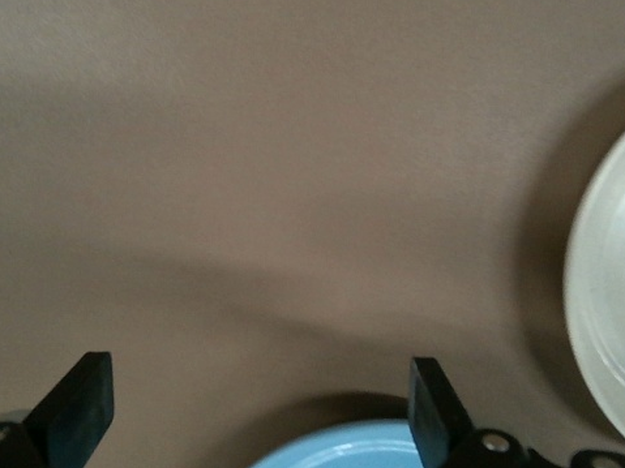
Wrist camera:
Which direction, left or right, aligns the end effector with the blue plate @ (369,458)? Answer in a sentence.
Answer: Horizontally, the blue plate @ (369,458) is offset from the gripper to the right.
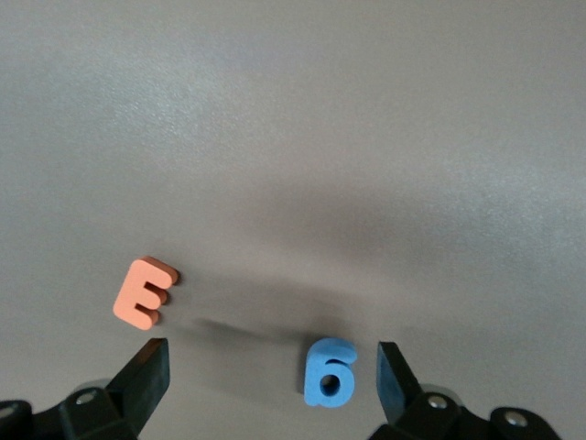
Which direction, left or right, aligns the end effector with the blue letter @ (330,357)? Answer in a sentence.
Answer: Horizontally, the blue letter @ (330,357) is offset from the gripper to the right.
